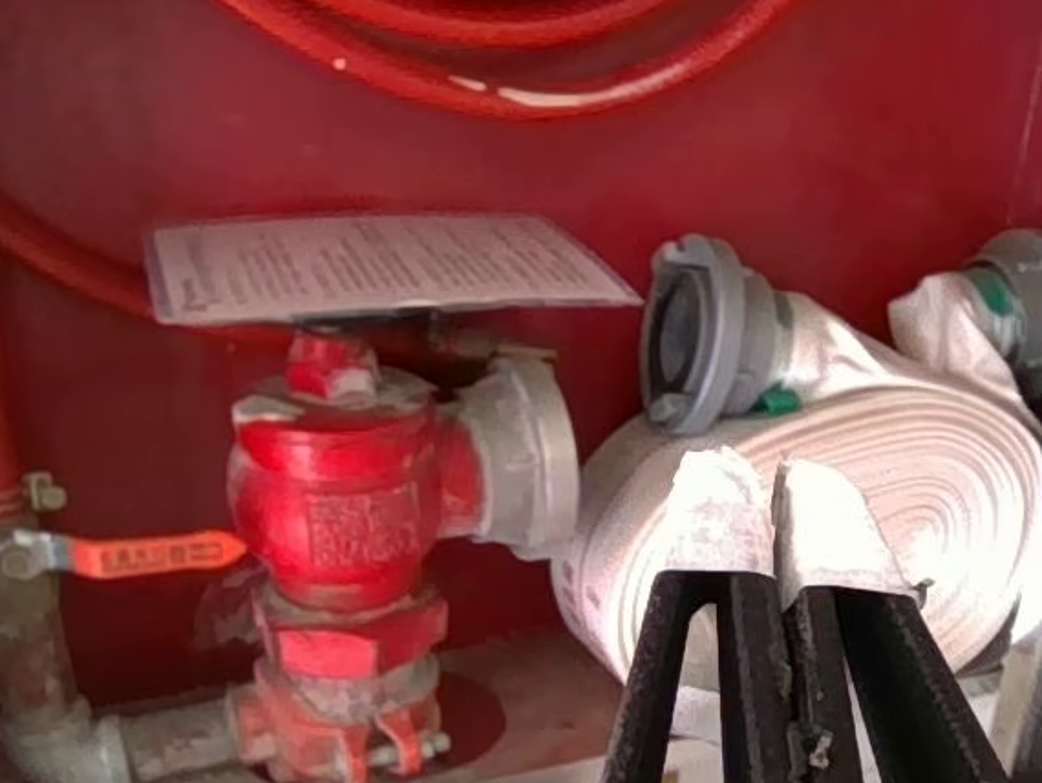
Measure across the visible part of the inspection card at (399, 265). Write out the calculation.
True span ≈ 20.1 cm
Opposite edges: (149, 276), (598, 258)
Apparent span = √((598 - 149)² + (276 - 258)²) = 449 px
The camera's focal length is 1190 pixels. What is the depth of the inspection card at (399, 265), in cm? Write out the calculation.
Distance = focal length · true span / apparent span = 1190 · 20.1 / 449 = 53.3 cm
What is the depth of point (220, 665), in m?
0.71
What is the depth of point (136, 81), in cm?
55.3
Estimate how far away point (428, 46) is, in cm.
55.9
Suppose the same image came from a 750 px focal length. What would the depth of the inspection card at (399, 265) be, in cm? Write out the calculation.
Distance = focal length · true span / apparent span = 750 · 20.1 / 449 = 33.6 cm
